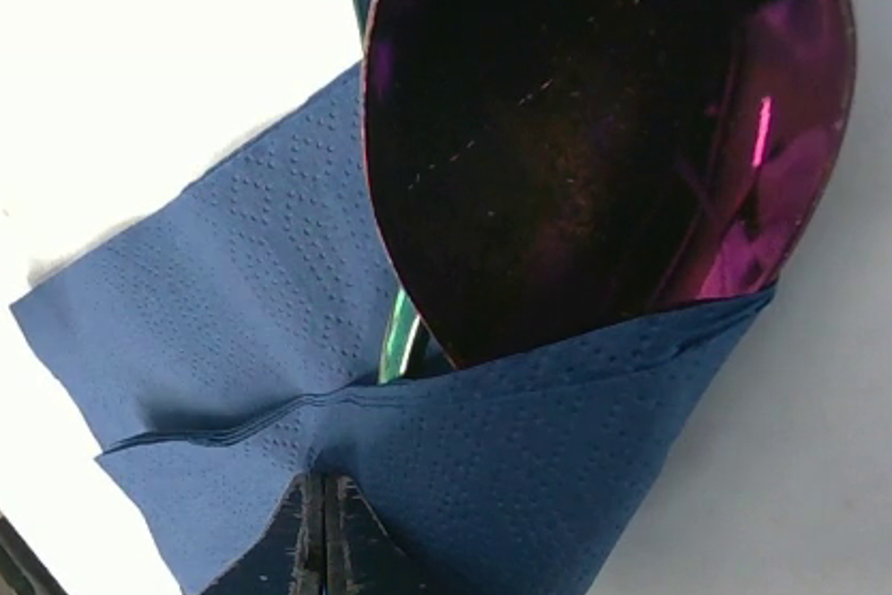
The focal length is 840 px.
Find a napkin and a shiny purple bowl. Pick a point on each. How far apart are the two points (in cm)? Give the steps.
Napkin: at (540, 474), depth ≈ 10.7 cm
Shiny purple bowl: at (604, 88), depth ≈ 7.8 cm
Offset across the image ≈ 3.9 cm
Depth offset = 10.7 - 7.8 = 2.9 cm
Total distance = √(offset across the image² + depth offset²) = √(3.9² + 2.9²) = 4.9 cm
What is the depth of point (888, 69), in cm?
6.5
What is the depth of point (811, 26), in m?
0.064
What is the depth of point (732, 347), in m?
0.083
